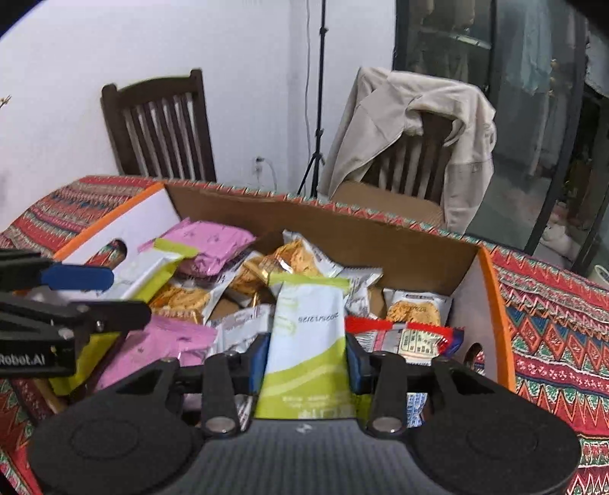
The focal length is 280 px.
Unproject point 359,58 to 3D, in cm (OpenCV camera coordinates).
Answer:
(28.5, -114.1, 115.3)

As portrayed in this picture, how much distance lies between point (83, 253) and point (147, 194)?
0.094 metres

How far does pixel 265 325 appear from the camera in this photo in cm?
17.7

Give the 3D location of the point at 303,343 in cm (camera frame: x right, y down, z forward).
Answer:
(-0.1, 3.2, 12.9)

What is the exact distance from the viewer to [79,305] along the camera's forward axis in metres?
0.102

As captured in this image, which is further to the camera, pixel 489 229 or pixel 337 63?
pixel 489 229

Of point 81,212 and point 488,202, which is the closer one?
point 81,212

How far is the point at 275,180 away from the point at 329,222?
4.834 feet

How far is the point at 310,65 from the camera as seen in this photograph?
127.3 cm

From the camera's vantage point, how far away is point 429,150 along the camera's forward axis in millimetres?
822

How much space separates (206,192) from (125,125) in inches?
23.07

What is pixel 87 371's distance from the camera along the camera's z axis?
0.129 meters

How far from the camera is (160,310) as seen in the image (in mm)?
178

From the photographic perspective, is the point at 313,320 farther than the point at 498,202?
No

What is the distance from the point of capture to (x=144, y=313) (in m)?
0.138

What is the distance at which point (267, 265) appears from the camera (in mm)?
203

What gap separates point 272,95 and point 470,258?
148.0 cm

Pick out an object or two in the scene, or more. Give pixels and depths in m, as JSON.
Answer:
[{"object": "red packet", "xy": [404, 335], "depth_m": 0.158}]
